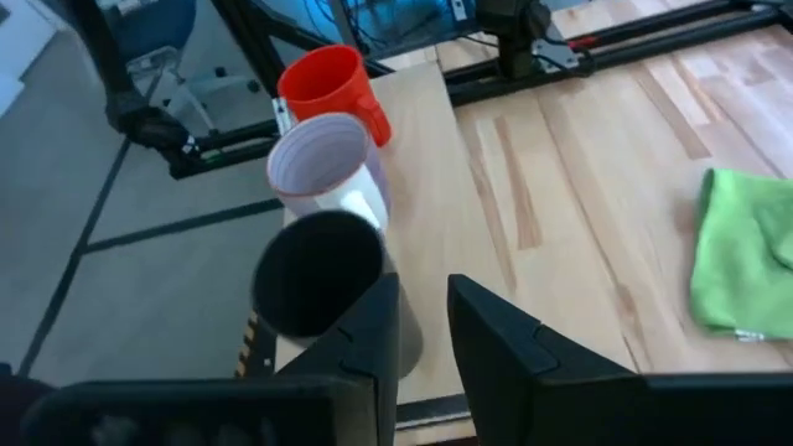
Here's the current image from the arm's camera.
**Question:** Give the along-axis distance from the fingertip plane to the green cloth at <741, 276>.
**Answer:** 25.6 centimeters more.

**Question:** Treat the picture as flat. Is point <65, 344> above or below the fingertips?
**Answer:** In the picture, point <65, 344> is below the fingertips.

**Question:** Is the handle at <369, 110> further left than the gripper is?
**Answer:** yes

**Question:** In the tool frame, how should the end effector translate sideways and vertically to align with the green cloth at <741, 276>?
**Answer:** Move the gripper 33.2 centimeters to the right and 13.4 centimeters down.

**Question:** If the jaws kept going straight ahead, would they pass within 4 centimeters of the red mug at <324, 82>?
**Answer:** no

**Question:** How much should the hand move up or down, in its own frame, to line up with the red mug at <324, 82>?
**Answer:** In the gripper's frame, the vertical correction needed to align with the red mug at <324, 82> is 4.5 centimeters up.

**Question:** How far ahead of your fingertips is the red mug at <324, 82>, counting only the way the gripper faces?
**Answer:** 34.3 centimeters in the pointing direction.

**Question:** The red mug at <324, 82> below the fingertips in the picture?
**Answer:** No.

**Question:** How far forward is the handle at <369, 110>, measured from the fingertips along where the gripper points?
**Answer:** About 29.9 centimeters along the axis.

